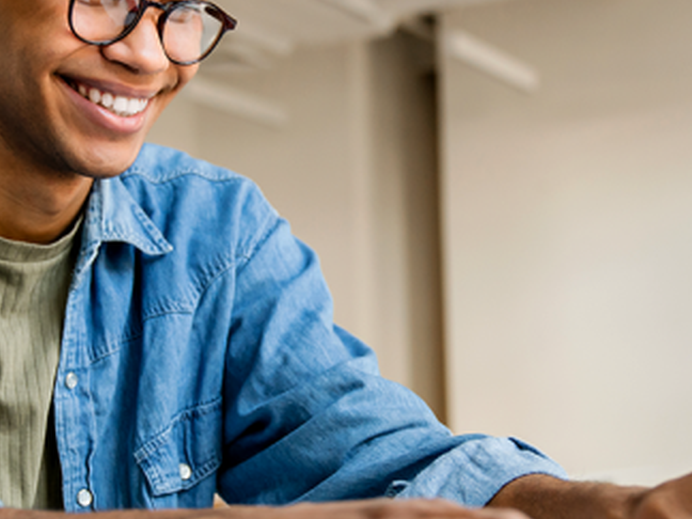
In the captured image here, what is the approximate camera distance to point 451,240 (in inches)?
257

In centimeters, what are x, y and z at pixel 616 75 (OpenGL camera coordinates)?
(123, 83, -617)

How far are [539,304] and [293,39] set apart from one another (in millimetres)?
1637

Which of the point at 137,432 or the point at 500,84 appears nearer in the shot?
the point at 137,432

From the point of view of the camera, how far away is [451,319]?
6479 millimetres

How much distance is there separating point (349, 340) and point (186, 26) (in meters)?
0.38

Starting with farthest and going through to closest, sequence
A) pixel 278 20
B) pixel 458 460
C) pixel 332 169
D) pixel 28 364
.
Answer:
pixel 332 169 > pixel 278 20 > pixel 28 364 > pixel 458 460

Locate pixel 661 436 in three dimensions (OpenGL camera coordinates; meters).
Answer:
(1.36, -0.77, -5.87)

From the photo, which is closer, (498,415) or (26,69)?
(26,69)

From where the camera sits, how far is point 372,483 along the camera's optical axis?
1215 mm

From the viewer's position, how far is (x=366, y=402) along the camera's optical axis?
1279 mm

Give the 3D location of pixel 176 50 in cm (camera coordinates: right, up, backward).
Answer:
(-18, 23, -149)

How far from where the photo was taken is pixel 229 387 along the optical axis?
1.42 metres

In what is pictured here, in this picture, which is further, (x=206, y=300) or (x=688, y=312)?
(x=688, y=312)

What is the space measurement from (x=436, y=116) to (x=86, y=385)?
6.28 metres

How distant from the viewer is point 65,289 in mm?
1413

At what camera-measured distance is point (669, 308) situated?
5921mm

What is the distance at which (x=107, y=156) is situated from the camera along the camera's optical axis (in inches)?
55.2

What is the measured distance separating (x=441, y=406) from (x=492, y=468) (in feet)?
19.8

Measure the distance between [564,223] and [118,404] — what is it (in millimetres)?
5001

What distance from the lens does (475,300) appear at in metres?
6.42

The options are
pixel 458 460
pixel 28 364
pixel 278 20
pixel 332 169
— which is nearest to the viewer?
pixel 458 460

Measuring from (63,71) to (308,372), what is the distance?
407mm
